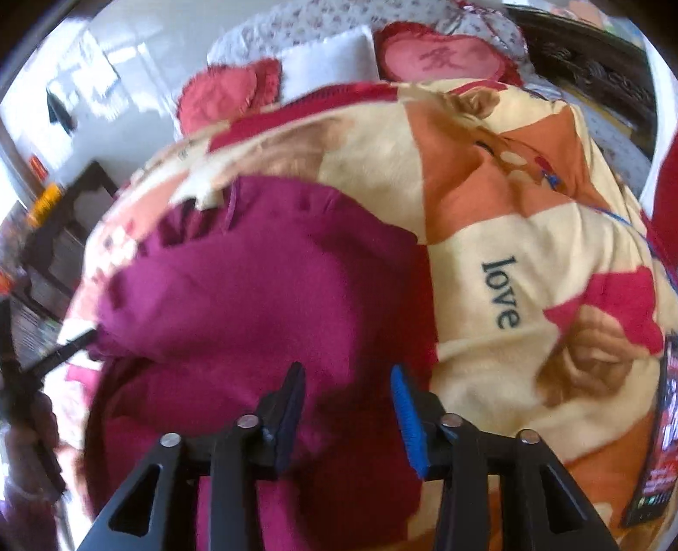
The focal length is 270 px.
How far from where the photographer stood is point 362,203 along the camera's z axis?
216 millimetres

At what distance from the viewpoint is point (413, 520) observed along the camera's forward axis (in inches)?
3.67

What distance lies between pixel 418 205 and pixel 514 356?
14.4 centimetres

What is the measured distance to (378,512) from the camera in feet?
0.337

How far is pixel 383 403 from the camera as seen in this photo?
14.6cm

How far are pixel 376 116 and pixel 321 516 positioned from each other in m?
0.361

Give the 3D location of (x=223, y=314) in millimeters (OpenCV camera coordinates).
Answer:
(-88, 28, 189)

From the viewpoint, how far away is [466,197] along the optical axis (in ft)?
0.673

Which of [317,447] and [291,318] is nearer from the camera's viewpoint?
[317,447]

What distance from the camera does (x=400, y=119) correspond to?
0.257 metres

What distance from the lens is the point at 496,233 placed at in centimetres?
17.6

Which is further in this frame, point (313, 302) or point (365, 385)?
point (313, 302)

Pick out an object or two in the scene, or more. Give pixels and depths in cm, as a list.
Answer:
- blanket [536,272]: 15.7 cm

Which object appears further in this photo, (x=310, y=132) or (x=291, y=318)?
(x=310, y=132)

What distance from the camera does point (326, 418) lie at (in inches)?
5.29

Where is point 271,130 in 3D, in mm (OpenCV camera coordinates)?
(-94, -206, 328)

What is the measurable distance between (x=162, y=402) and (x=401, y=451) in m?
0.199

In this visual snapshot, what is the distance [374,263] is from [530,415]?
13.9cm
